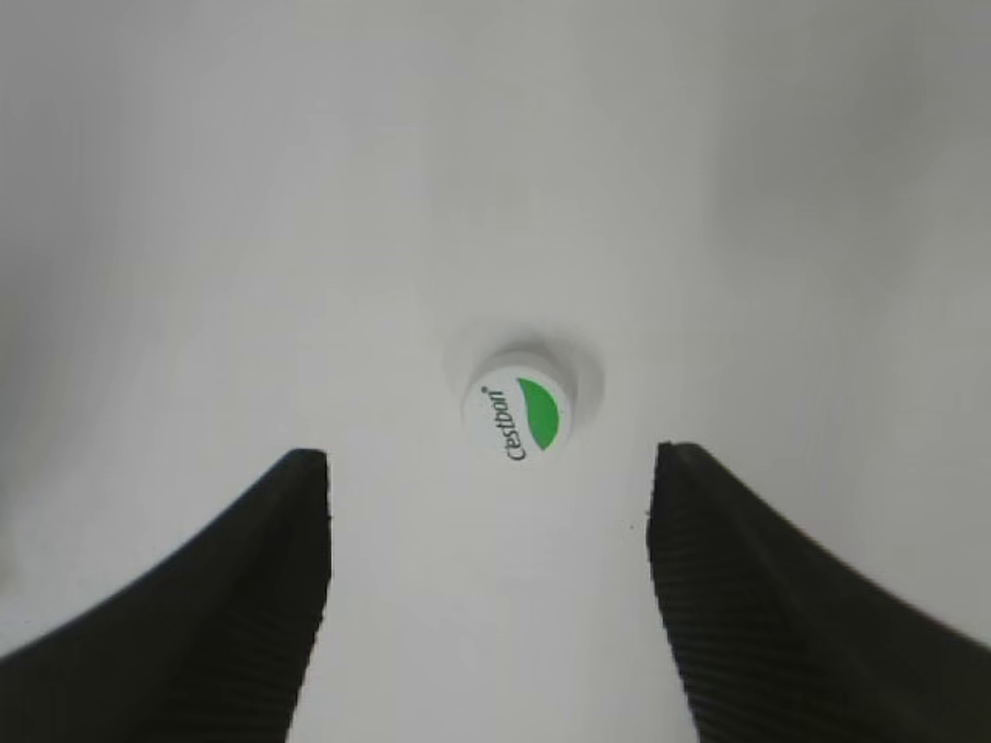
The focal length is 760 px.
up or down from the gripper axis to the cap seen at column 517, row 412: down
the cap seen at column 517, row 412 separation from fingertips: 3.3 in
